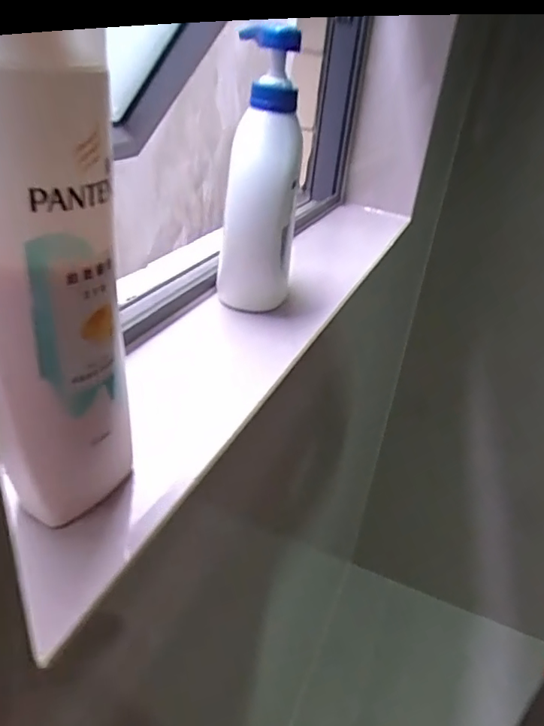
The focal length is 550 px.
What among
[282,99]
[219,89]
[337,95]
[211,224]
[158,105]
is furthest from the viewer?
[211,224]

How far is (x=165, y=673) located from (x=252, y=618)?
22.5cm

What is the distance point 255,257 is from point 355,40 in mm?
427

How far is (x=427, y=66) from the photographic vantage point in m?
0.80

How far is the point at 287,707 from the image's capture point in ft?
4.33

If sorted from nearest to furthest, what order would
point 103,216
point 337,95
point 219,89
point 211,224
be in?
point 103,216 < point 337,95 < point 219,89 < point 211,224

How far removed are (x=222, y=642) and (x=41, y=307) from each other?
1258 millimetres

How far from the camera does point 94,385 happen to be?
0.23 meters

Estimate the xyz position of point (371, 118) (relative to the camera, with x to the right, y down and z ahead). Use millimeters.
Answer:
(141, -345, 780)

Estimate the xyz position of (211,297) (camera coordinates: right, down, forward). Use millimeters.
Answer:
(-53, -57, 481)

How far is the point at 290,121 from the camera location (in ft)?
1.37

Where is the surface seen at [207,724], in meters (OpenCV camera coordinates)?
(-0.143, 0.798, 1.218)

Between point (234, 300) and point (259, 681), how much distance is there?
1172mm

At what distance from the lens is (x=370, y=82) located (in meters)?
0.75

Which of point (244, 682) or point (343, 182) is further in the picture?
point (244, 682)

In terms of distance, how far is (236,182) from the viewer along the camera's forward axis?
1.403 ft

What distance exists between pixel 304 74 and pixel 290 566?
116.7 centimetres

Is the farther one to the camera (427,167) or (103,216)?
(427,167)

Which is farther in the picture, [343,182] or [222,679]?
[222,679]

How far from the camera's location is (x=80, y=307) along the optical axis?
8.31 inches

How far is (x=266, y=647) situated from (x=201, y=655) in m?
0.19

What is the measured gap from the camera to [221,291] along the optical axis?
479 millimetres

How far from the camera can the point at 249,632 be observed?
51.35 inches
